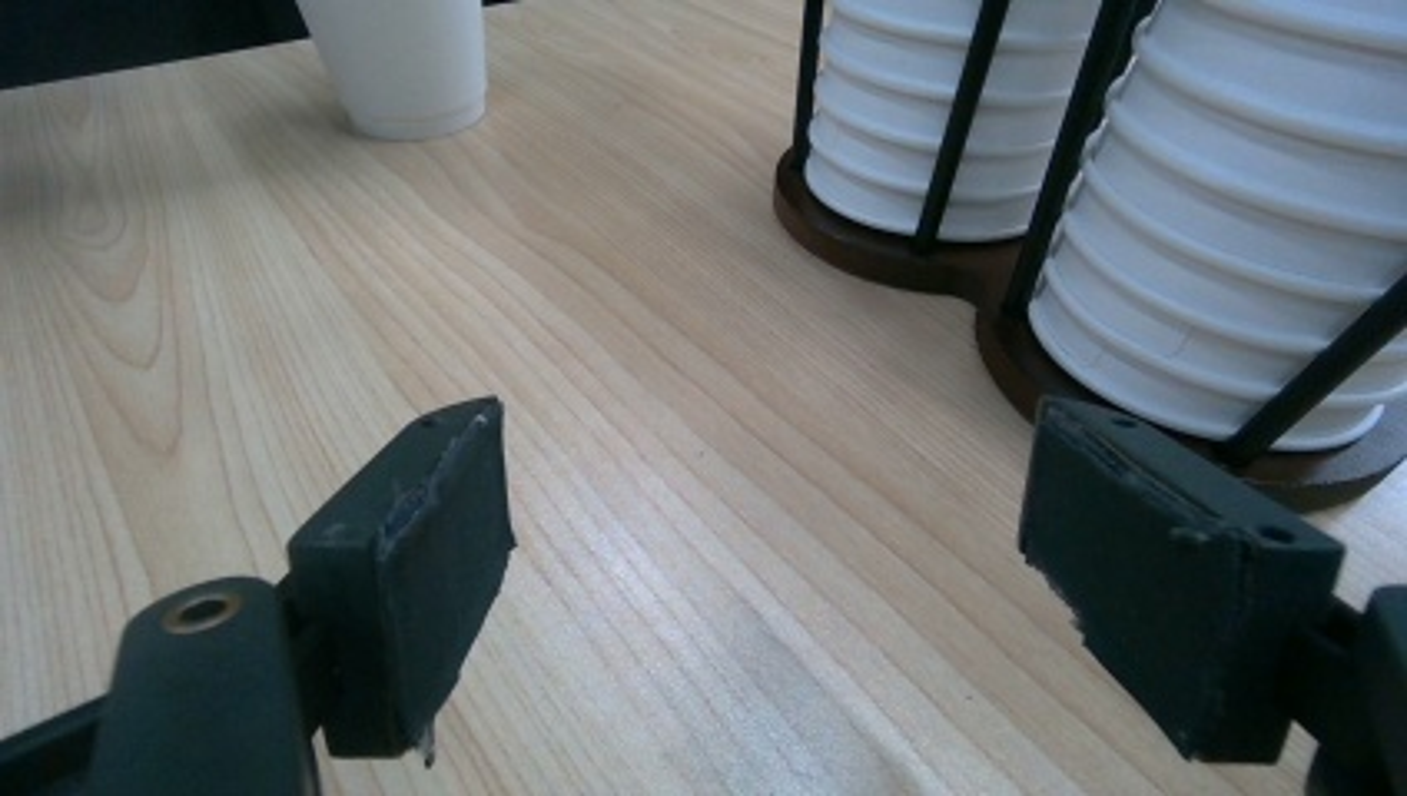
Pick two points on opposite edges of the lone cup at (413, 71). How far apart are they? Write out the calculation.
Physical span ≈ 6.1 cm
Opposite edges: (330, 71), (486, 71)
Apparent span = 486 - 330 = 156 px
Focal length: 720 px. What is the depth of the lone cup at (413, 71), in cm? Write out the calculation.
Depth = focal length · physical span / apparent span = 720 · 6.1 / 156 = 28.2 cm
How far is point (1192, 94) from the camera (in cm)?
13.9
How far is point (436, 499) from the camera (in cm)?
7.4
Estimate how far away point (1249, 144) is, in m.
0.134
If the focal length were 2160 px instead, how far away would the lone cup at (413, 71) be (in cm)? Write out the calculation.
Depth = focal length · physical span / apparent span = 2160 · 6.1 / 156 = 84.5 cm
